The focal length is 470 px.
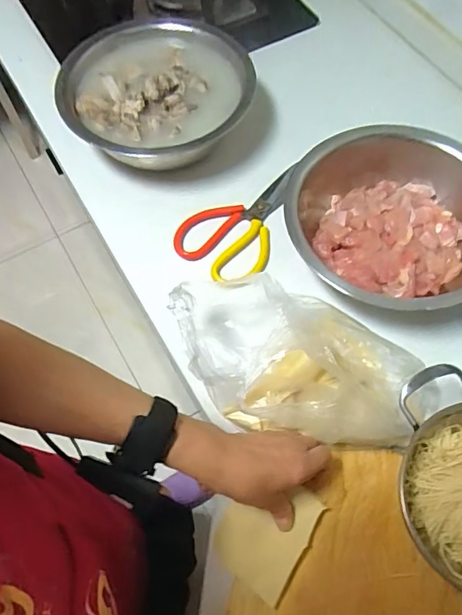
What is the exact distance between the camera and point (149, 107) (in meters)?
0.686

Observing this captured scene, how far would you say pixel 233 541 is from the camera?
453 mm

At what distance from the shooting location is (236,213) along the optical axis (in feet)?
2.243

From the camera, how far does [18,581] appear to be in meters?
0.312

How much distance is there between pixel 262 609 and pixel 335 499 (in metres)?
0.129

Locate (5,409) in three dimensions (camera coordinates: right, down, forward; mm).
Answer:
(-164, 76, 346)

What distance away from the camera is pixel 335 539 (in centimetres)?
45.9

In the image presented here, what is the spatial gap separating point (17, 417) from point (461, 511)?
1.340 feet

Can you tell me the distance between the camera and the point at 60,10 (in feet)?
3.388

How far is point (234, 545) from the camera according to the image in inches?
17.74

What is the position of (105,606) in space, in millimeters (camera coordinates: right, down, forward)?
(-118, 283, 426)

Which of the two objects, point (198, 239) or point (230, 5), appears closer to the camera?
point (198, 239)

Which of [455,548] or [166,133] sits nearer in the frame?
[455,548]

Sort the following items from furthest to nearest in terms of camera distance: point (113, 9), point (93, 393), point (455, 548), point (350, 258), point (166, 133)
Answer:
point (113, 9) → point (166, 133) → point (350, 258) → point (455, 548) → point (93, 393)

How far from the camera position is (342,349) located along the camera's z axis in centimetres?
49.5

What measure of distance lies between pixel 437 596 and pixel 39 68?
1.014 meters

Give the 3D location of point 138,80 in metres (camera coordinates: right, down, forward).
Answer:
(-0.130, -0.321, 0.712)

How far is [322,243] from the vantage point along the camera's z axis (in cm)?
61.3

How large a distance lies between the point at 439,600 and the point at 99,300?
1256 millimetres

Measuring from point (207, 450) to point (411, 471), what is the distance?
225 mm

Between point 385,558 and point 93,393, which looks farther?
point 385,558

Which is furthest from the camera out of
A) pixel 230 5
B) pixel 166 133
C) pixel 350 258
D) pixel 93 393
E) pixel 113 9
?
pixel 113 9

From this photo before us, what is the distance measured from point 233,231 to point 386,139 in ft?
0.750
